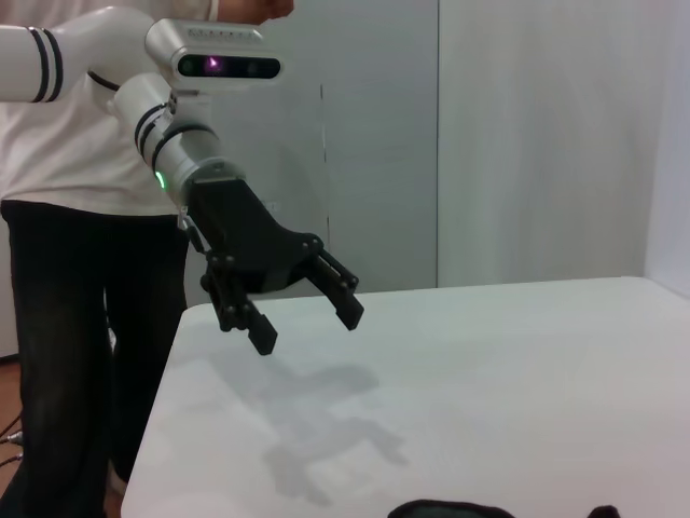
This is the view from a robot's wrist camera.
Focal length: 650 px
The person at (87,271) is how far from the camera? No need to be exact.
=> Approximately 123 centimetres.
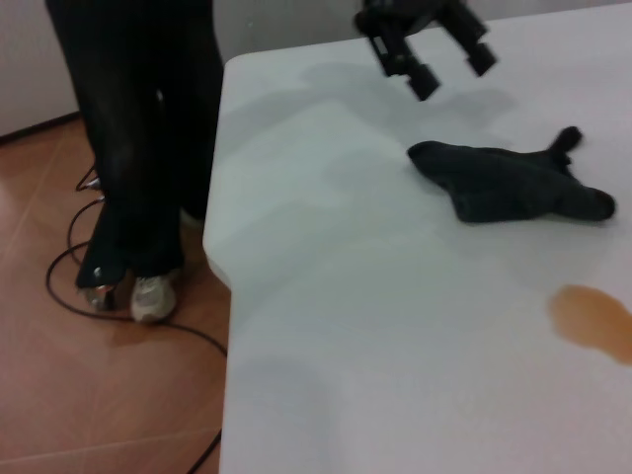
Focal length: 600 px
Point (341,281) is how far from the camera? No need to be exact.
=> Approximately 41 centimetres.
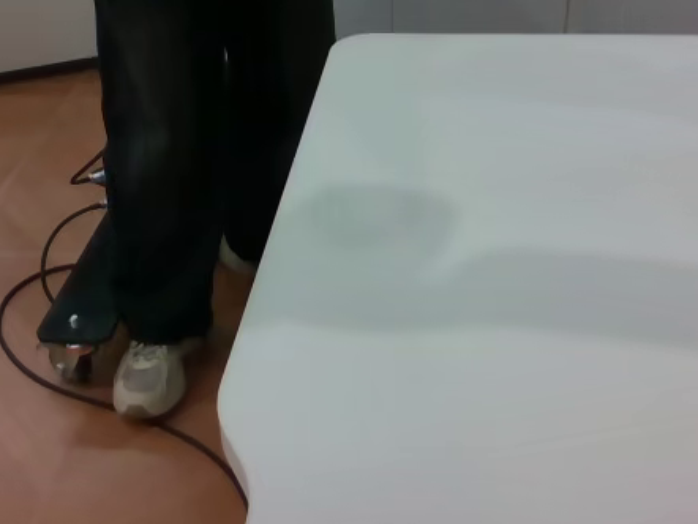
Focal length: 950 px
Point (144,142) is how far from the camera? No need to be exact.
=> Approximately 124 centimetres.
